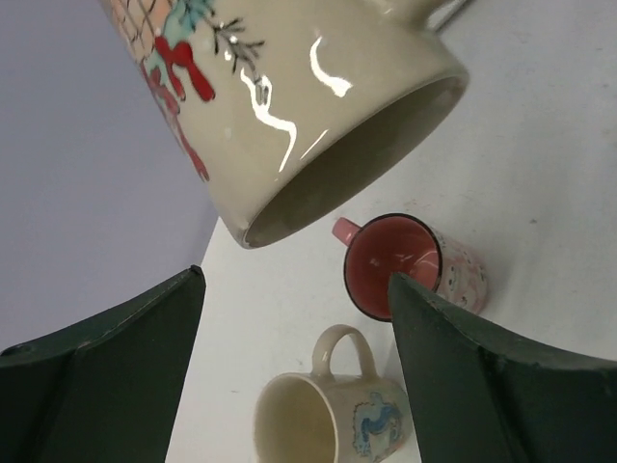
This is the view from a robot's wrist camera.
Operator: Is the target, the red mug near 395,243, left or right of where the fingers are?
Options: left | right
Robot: right
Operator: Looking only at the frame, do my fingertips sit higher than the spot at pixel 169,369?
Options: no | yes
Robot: yes
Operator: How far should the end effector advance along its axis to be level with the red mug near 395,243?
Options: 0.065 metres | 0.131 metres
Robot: 0.131 metres
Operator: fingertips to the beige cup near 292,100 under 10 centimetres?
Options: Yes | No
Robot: Yes
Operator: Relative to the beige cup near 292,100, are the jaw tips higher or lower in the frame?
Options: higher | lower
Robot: lower
